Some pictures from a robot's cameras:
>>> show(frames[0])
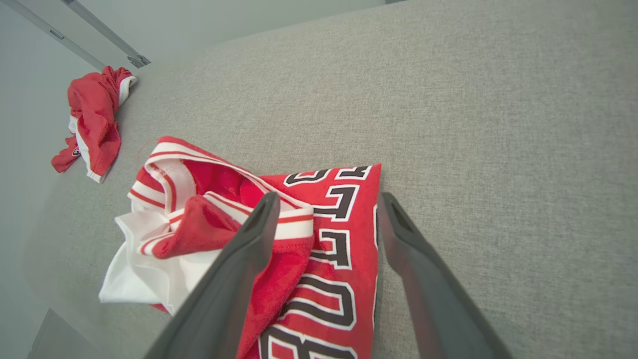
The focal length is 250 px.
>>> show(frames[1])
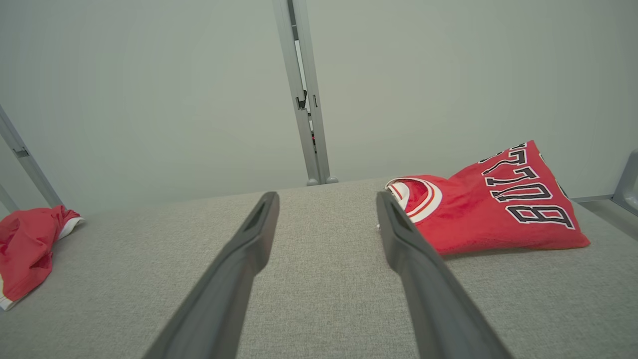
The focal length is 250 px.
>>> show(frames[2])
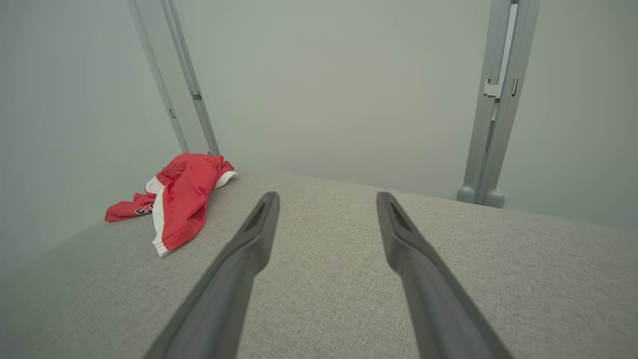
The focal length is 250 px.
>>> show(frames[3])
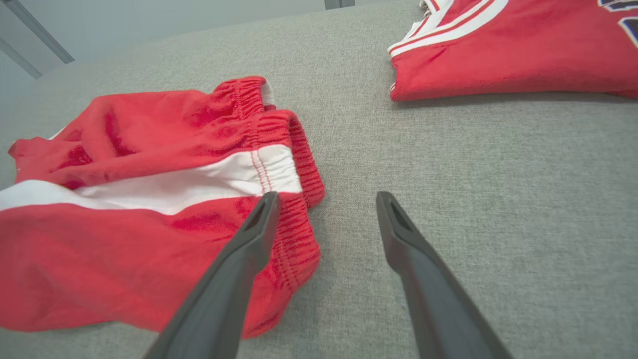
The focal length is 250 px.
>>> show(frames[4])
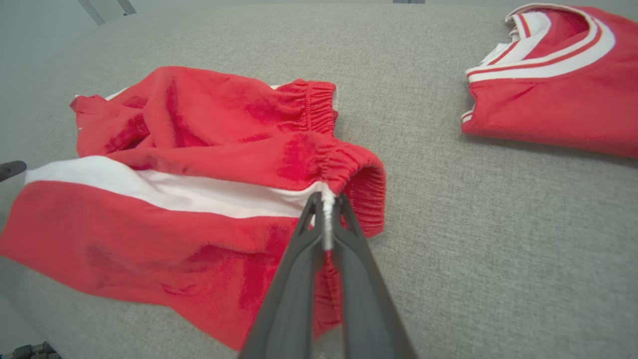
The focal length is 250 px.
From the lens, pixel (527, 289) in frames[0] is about 137 mm away.
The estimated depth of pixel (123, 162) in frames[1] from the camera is 803 mm.
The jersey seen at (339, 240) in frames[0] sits 158 mm from the camera.
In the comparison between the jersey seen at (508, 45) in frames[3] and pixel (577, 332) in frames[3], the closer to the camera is pixel (577, 332) in frames[3].
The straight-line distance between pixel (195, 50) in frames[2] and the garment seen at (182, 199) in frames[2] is 741 mm.
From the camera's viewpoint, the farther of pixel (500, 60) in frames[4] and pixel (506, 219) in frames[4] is pixel (500, 60) in frames[4].
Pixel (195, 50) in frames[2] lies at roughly 889 mm from the camera.
